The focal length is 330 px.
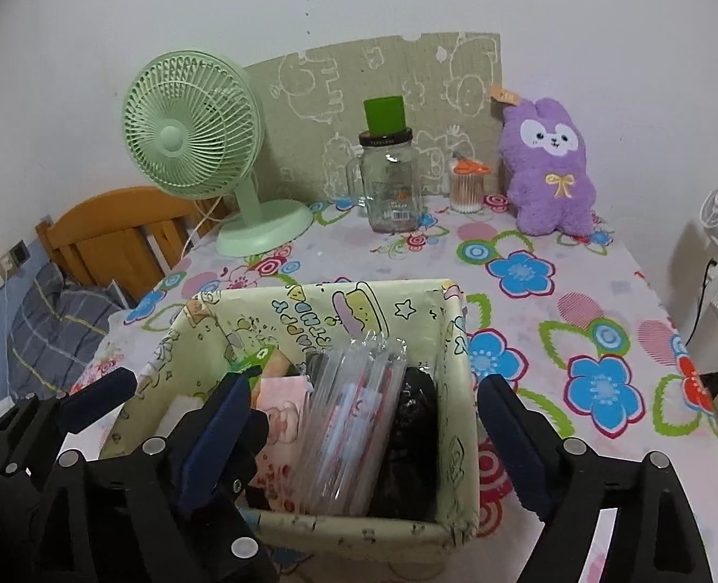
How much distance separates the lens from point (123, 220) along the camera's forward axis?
69.1 centimetres

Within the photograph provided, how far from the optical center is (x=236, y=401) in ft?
0.318

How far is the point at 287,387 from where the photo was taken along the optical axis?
0.196 m

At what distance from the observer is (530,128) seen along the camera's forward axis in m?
0.377

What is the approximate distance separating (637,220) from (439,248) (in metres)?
0.461

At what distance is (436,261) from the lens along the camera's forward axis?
1.275 feet

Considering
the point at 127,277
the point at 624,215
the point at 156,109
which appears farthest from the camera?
the point at 127,277

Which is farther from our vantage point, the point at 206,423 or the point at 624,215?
the point at 624,215

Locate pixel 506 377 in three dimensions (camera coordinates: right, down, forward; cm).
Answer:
(11.9, 7.0, 24.4)

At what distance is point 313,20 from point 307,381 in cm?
53.0

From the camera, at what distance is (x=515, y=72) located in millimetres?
389

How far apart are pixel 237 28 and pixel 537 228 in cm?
58.6

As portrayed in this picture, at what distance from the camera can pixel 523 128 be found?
1.254 ft

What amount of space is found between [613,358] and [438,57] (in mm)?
469

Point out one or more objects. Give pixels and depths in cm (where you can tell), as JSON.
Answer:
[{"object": "green desk fan", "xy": [194, 137], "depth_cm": 33.1}, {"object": "pale green storage box", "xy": [455, 346], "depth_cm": 16.0}, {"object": "purple plush toy", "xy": [551, 174], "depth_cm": 36.3}, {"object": "clear plastic bag", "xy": [350, 416]}]

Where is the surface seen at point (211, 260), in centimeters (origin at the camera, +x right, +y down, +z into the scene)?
(-23.7, -5.0, 49.3)

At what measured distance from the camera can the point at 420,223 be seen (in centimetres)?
46.4

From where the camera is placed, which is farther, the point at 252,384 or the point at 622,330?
the point at 622,330
